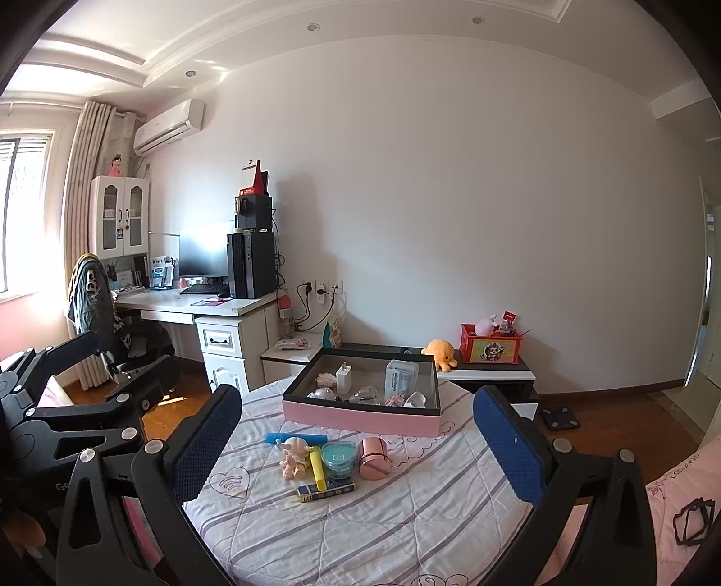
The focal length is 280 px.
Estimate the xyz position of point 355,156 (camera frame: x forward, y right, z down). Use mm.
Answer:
(1504, -1, -926)

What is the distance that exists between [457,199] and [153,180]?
2.536 metres

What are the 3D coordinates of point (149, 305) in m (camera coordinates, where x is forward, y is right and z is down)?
(1.398, -1.292, -0.023)

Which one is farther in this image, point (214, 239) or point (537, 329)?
point (214, 239)

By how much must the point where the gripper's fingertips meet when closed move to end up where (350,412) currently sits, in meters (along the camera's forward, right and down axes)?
(0.323, -0.010, 0.139)

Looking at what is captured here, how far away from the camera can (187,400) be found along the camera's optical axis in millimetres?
1647

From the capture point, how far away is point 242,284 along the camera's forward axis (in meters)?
1.446

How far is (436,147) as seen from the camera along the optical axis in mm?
1397

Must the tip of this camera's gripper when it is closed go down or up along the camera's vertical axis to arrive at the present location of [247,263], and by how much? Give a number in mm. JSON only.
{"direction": "up", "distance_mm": 280}

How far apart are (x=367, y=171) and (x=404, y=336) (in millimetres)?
1022

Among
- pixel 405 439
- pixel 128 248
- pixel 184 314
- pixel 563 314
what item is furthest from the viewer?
pixel 128 248

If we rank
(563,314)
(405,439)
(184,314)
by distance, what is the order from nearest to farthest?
(405,439)
(184,314)
(563,314)

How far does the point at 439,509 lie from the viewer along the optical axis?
10.89 inches

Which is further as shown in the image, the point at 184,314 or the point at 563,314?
the point at 563,314

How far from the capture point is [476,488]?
11.84 inches

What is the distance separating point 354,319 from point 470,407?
4.060ft

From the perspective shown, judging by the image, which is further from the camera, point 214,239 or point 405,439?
point 214,239

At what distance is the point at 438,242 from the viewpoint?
59.84 inches

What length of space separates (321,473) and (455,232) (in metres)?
1.477

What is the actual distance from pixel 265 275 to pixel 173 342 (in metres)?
1.426

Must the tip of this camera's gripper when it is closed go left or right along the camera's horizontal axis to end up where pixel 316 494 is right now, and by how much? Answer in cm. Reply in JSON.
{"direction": "left", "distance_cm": 5.2}

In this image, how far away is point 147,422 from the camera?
133.1 cm

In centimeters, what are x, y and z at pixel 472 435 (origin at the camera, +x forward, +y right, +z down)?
(42.1, 20.4, 22.1)

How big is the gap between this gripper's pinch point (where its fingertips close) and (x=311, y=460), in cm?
29.3

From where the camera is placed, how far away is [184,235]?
5.491ft

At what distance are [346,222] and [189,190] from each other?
1.359 m

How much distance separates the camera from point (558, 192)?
4.201 ft
